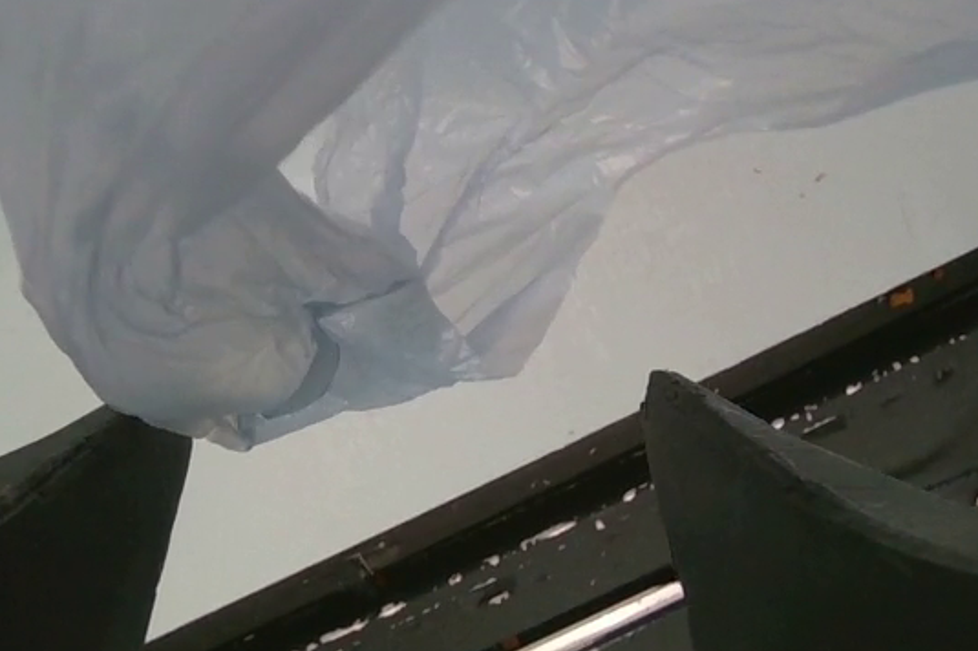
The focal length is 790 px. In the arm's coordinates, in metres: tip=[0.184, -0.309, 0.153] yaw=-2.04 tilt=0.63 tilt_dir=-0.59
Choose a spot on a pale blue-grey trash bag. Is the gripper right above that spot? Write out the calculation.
Pale blue-grey trash bag: at (487, 24)
Where the gripper would land: (385, 247)
Error right in the picture ≈ 0.036 m
Error up in the picture ≈ 0.078 m
Picture right, in the arm's axes = (cos(yaw), sin(yaw)) = (cos(-2.04), sin(-2.04)) = (-0.452, -0.892)
Picture up, in the arm's axes = (-sin(yaw), cos(yaw)) = (0.892, -0.452)
Move = error right × picture right + error up × picture up = 0.036 × (-0.452, -0.892) + 0.078 × (0.892, -0.452) = (0.053, -0.067) m
Goal = tip + move = (0.184, -0.309) + (0.053, -0.067) = (0.237, -0.376) m
Length of the move = √(0.053² + (-0.067)²) = 0.085 m
Lined up (within 0.02 m)? 0.085 ≥ 0.02, so no
